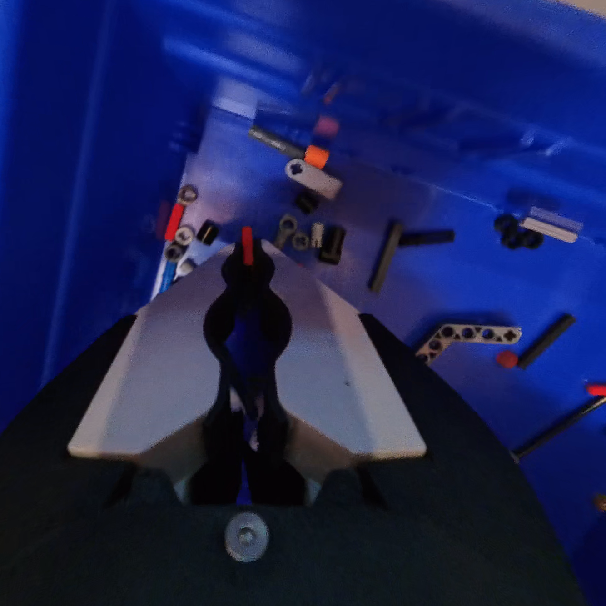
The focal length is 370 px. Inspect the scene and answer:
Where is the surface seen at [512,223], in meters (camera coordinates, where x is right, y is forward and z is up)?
(0.084, 0.164, 0.034)

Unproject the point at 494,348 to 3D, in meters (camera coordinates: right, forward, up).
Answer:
(0.087, 0.189, -0.020)

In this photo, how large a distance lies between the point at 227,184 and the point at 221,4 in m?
0.087

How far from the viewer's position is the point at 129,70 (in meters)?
0.076

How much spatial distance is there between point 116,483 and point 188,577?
20 millimetres

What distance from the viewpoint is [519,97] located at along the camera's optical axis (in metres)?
0.070

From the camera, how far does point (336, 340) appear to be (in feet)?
0.293

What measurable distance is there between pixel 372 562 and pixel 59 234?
0.266ft

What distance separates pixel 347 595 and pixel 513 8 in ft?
0.255

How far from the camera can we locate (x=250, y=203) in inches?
5.93

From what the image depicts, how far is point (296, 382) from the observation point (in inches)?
3.06

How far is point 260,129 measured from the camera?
137mm

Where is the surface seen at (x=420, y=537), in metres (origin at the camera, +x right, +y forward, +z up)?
(0.015, 0.054, -0.031)

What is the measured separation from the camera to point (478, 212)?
0.542 ft

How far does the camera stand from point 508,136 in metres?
0.089

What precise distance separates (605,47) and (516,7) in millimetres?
14

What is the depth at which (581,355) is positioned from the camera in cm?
19.6
